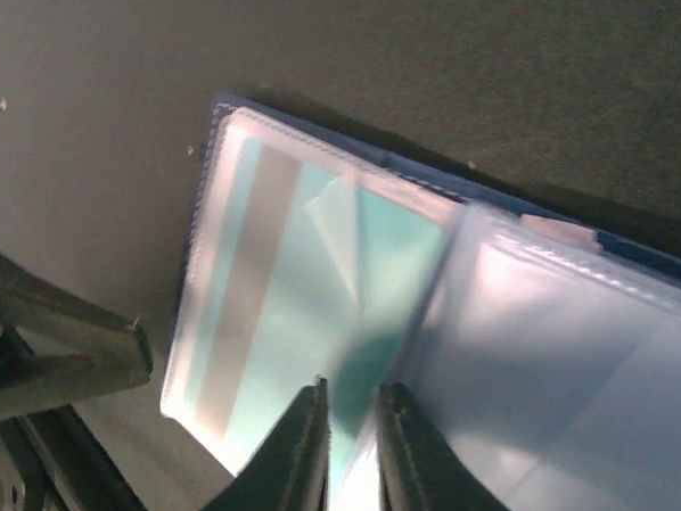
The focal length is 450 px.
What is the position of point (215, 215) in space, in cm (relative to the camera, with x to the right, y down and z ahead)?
(-3.5, -1.1, 12.5)

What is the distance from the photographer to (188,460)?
151 millimetres

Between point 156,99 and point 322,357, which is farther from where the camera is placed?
point 156,99

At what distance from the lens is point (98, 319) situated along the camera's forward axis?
0.357ft

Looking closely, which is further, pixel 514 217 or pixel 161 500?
pixel 161 500

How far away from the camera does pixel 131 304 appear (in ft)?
0.541

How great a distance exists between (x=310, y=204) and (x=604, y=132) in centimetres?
5.8

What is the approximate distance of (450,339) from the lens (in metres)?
0.085

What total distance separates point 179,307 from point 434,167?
9.7 centimetres

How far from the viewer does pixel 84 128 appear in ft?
0.575

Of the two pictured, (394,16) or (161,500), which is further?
(161,500)

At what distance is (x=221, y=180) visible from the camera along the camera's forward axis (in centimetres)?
12.2

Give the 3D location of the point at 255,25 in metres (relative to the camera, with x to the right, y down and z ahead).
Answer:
(-0.022, -0.060, 0.116)

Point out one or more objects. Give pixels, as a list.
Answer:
- clear pocket (312,286)
- loose clear leaf (551,365)

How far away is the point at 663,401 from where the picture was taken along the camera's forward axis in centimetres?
6.7

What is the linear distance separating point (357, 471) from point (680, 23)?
100 mm

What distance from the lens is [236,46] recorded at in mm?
121

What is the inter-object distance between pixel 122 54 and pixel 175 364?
109 mm
